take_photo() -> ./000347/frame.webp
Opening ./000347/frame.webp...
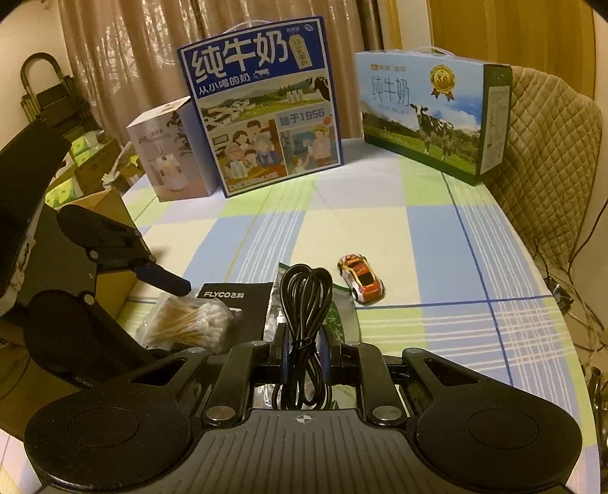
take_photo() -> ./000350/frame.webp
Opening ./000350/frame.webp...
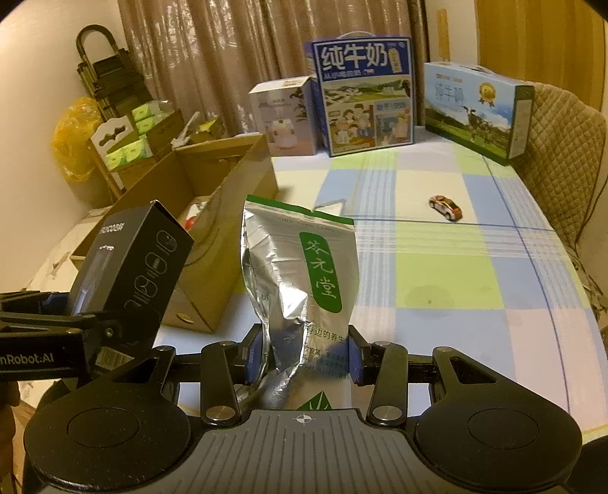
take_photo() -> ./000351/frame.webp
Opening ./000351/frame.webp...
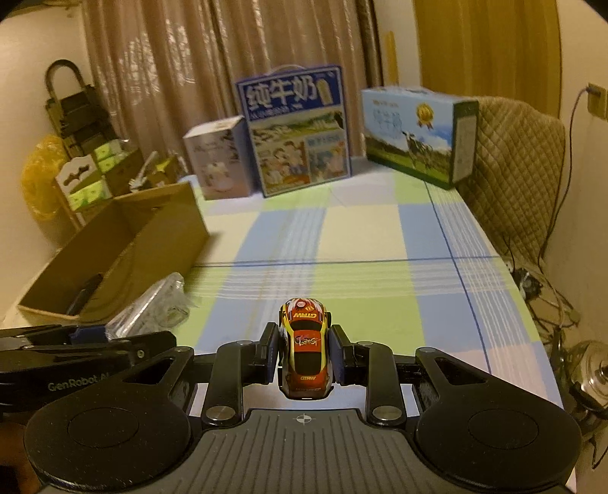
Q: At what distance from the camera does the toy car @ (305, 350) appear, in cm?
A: 12.0 cm, roughly.
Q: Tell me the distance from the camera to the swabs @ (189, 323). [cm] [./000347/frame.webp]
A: Maybe 21.3 cm.
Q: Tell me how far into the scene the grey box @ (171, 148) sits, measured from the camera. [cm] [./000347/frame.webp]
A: Depth: 44.0 cm.
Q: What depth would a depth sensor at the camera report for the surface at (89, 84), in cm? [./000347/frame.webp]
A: 122.4 cm.
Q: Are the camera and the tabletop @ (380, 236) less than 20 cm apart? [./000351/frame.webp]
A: nope
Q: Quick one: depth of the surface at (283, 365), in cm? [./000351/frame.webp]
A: I'd say 11.8 cm.
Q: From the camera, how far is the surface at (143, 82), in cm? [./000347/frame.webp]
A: Its depth is about 122.3 cm.
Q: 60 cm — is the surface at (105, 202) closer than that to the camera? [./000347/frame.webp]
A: yep
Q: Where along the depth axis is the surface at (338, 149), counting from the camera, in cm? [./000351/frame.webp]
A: 62.6 cm or so.
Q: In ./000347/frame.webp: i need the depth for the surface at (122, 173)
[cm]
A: Close to 100.4 cm.
